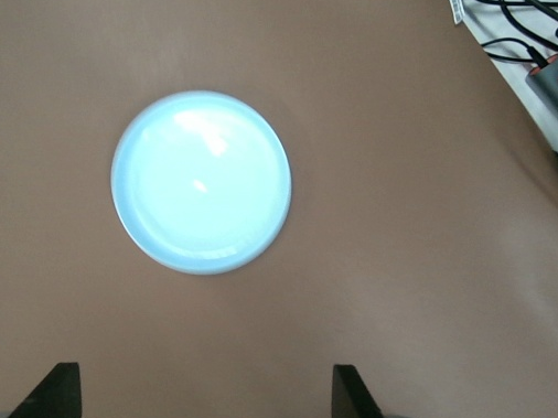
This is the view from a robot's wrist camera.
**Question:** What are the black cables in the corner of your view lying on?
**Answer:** A white surface

**Question:** Determine how far the end effector tips are from the blue plate at [201, 181].
**Answer:** 314mm.

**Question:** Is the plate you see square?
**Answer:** No, the plate is round.

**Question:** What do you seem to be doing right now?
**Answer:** Possibly reaching for a plate

